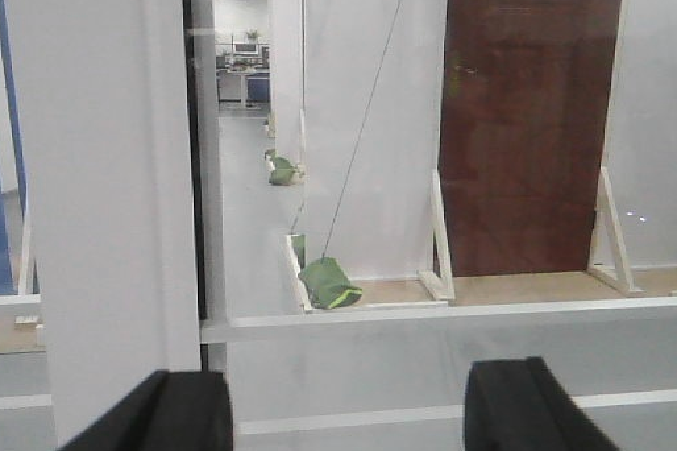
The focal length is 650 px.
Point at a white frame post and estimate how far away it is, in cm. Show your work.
Position in the image: (120, 189)
Edge pixels: (30, 197), (191, 187)
Size in pixels = sqrt((191 - 30)^2 + (197 - 187)^2) = 161 px
True size: about 8.3 cm
Distance from the camera = focal length * true size / size in pixels = 650 * 8.3 / 161 = 33.5 cm
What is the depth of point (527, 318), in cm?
39.8
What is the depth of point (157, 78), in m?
0.326
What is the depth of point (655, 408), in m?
0.431
